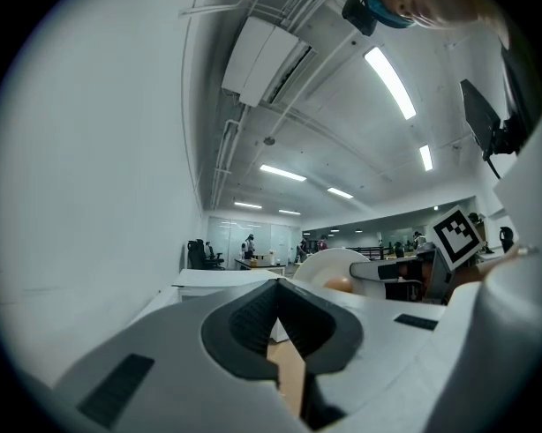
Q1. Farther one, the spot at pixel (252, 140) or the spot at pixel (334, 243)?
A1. spot at pixel (334, 243)

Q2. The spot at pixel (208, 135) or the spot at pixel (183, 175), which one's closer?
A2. spot at pixel (183, 175)

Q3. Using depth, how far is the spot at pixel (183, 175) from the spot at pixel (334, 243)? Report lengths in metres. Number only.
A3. 6.13

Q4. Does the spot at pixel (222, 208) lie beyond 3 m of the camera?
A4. Yes.

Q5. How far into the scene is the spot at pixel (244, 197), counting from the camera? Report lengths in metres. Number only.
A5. 5.80

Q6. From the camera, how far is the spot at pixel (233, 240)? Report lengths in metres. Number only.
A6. 5.39

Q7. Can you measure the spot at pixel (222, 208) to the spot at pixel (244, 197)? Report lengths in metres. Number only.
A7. 1.03

